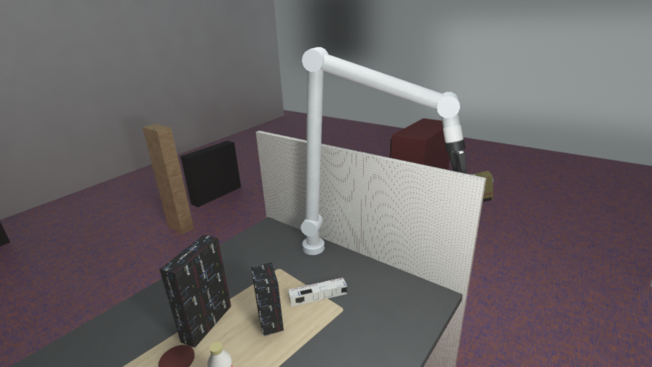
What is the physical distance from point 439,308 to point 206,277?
743 mm

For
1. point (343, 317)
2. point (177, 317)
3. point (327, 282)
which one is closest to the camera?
point (177, 317)

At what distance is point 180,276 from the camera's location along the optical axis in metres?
0.964

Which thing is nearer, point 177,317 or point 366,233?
point 177,317

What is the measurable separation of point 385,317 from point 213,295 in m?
0.543

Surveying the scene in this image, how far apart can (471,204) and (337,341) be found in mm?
573

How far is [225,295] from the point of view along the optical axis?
45.96 inches

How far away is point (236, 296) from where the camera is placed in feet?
4.106

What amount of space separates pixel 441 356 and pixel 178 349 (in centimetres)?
95.3

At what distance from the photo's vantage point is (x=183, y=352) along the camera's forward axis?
1.044 meters

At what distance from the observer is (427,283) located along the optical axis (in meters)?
1.275

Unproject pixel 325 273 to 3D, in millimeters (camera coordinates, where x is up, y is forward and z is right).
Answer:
(-338, 1348, -1)

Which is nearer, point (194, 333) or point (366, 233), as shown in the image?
point (194, 333)

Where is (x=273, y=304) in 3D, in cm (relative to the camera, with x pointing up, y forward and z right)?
(-35.6, 105.3, -15.5)

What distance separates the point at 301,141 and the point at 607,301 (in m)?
2.050

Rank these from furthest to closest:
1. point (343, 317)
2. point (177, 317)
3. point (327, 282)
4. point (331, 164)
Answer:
point (331, 164) > point (327, 282) > point (343, 317) > point (177, 317)

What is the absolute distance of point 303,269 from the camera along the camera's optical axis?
4.515ft

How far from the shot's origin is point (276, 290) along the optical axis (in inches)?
40.81

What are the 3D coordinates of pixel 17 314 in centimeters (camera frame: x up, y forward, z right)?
(-79.7, 218.8, -188.0)

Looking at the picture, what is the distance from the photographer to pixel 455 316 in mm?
1271

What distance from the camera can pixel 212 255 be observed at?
3.549 feet

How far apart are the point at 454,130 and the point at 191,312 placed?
96.7cm
